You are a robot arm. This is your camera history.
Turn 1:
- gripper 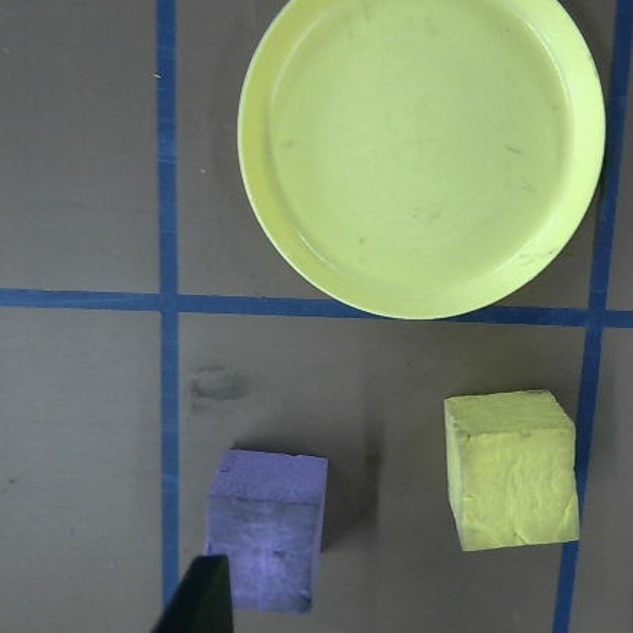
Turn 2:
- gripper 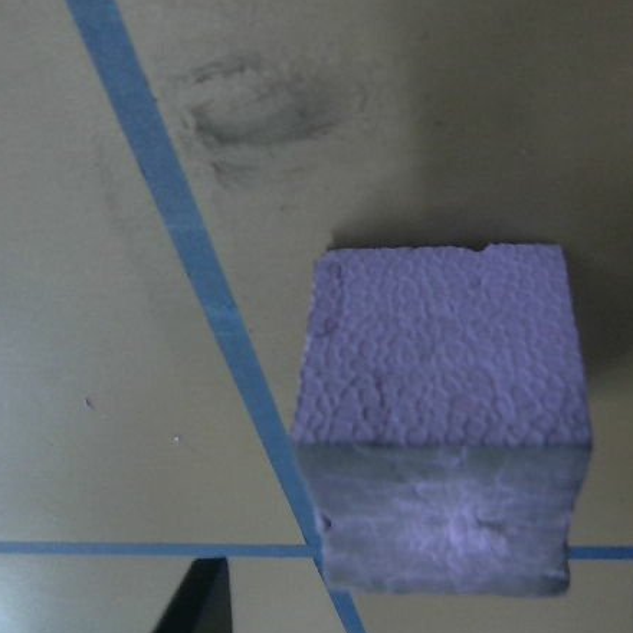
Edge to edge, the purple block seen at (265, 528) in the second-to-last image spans 5.8 cm.
